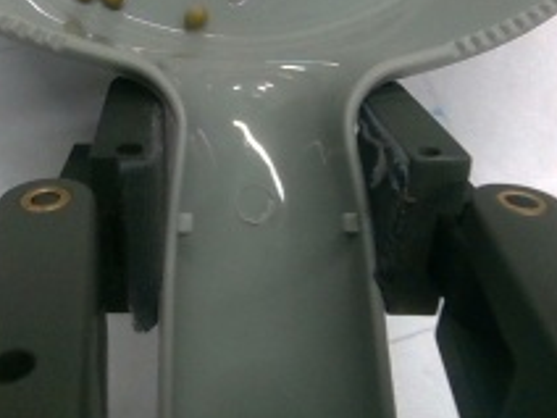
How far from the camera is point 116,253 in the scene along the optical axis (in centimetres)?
7.7

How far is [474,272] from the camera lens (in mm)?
73

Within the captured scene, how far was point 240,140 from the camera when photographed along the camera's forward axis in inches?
3.59

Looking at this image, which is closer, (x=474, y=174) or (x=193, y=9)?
(x=193, y=9)

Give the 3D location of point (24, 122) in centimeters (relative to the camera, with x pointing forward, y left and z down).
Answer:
(12.7, 6.0, -2.0)

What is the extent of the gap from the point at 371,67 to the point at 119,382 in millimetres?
77

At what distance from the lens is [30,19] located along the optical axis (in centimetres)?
8.9

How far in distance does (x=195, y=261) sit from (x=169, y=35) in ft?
0.157

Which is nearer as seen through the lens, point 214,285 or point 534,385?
point 534,385

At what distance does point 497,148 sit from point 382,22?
6.0 cm

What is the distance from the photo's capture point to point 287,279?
83 millimetres

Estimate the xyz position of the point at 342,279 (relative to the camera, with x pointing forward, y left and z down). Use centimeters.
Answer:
(8.4, -0.9, 1.0)

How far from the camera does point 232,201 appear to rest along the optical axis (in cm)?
8.7

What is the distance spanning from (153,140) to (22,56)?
7.7 centimetres

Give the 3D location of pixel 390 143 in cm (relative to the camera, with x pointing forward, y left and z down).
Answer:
(8.0, -1.5, -0.9)

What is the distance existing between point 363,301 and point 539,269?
0.024 m

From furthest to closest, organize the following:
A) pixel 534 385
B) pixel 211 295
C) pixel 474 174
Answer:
pixel 474 174
pixel 211 295
pixel 534 385

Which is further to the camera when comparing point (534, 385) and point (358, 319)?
point (358, 319)

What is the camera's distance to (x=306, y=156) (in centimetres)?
9.1

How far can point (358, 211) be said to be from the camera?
86mm

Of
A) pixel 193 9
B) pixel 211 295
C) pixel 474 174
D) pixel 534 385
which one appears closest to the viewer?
pixel 534 385

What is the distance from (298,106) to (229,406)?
0.155ft

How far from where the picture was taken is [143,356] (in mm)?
117
